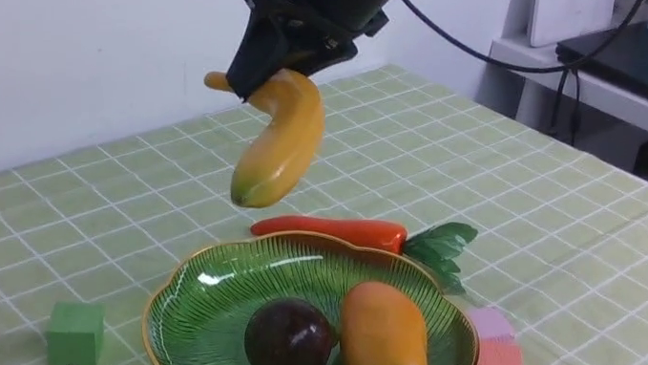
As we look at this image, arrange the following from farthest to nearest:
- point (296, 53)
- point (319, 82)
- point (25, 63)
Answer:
point (319, 82) → point (25, 63) → point (296, 53)

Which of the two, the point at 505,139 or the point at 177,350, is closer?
the point at 177,350

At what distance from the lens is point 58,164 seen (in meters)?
0.84

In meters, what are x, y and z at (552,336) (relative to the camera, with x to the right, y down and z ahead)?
(0.184, 0.125, 0.701)

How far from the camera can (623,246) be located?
0.84 metres

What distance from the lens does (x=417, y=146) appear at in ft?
3.21

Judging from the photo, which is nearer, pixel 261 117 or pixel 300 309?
pixel 300 309

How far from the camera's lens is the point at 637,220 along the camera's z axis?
0.89 metres

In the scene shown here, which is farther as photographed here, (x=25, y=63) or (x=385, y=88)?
(x=385, y=88)

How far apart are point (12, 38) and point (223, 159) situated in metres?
0.23

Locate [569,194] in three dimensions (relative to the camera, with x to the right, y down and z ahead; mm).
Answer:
(257, 13, 921)

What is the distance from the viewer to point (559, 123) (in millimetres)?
1330

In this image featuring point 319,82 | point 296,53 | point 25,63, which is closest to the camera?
point 296,53

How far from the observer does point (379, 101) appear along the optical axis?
42.15 inches

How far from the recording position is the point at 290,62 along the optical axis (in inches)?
23.24

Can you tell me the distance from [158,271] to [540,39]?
0.79 metres

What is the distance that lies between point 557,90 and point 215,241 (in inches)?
27.64

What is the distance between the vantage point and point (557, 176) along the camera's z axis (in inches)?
37.55

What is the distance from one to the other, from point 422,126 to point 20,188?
465 millimetres

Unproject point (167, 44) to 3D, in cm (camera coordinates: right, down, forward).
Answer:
(-16.3, -14.4, 90.5)

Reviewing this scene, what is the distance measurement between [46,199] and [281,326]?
0.32 metres

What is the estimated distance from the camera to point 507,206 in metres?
0.88

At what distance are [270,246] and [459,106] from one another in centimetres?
46.3
